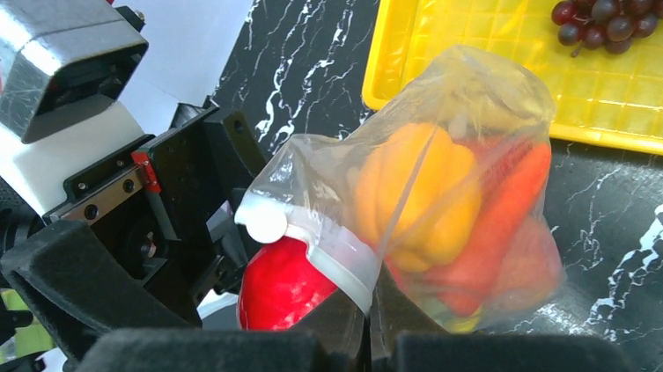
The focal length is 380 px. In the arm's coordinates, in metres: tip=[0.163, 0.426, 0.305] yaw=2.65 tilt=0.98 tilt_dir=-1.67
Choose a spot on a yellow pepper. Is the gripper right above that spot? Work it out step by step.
Yellow pepper: pixel (434, 224)
Where the gripper would land: (502, 232)
Error right in the image ≈ 0.017 m (measured in the arm's xy plane; from this camera angle, the point appears left of the landing spot)
Error up in the image ≈ 0.015 m
Image right, in the arm's axes = (cos(yaw), sin(yaw)) = (cos(2.65), sin(2.65)) = (-0.882, 0.472)
Image up, in the arm's axes = (-sin(yaw), cos(yaw)) = (-0.472, -0.882)
Move = error right × image right + error up × image up = 0.017 × (-0.882, 0.472) + 0.015 × (-0.472, -0.882) = (-0.022, -0.005) m
Target = tip + move = (0.163, 0.426) + (-0.022, -0.005) = (0.141, 0.421) m
Length of the move = √((-0.022)² + (-0.005)²) = 0.023 m
Lined up (within 0.02 m)? 0.023 ≥ 0.02, so no
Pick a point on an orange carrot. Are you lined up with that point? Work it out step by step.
Orange carrot: pixel (465, 277)
Where the gripper would land: (502, 232)
Error right in the image ≈ 0.026 m (measured in the arm's xy plane; from this camera angle, the point appears left of the landing spot)
Error up in the image ≈ -0.010 m
Image right, in the arm's axes = (cos(yaw), sin(yaw)) = (cos(2.65), sin(2.65)) = (-0.882, 0.472)
Image up, in the arm's axes = (-sin(yaw), cos(yaw)) = (-0.472, -0.882)
Move = error right × image right + error up × image up = 0.026 × (-0.882, 0.472) + (-0.010) × (-0.472, -0.882) = (-0.018, 0.021) m
Target = tip + move = (0.163, 0.426) + (-0.018, 0.021) = (0.145, 0.447) m
Length of the move = √((-0.018)² + 0.021²) = 0.028 m
Lined up (within 0.02 m)? 0.028 ≥ 0.02, so no
